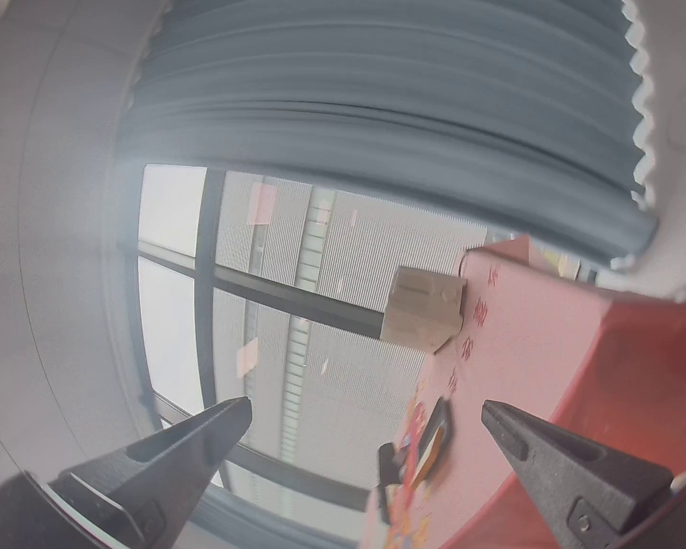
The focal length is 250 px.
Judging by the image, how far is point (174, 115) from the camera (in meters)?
0.963

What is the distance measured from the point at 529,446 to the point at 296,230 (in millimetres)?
1200

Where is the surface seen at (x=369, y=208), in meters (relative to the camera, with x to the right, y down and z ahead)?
(0.109, -0.280, 1.020)

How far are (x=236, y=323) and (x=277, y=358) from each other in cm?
32.4

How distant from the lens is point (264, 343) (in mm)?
1387

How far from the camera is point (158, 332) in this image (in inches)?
66.45

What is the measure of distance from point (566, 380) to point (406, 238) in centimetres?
90.8

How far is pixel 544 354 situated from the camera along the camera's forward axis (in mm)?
173

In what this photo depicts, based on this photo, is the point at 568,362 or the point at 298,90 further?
the point at 298,90

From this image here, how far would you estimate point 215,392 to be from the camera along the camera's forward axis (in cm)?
165.8

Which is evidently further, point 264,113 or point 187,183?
point 187,183

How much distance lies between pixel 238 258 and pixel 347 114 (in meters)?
0.924

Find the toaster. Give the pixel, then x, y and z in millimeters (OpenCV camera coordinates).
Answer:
(424,307), at (163, 66, 474)

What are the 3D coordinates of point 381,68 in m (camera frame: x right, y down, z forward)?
(0.120, -0.738, 0.720)

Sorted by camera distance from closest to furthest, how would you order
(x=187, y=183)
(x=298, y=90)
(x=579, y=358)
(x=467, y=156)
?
(x=579, y=358) → (x=467, y=156) → (x=298, y=90) → (x=187, y=183)

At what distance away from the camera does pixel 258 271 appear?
1297 mm

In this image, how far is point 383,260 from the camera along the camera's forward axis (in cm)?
105.4

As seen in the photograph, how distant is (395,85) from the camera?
72.3 centimetres
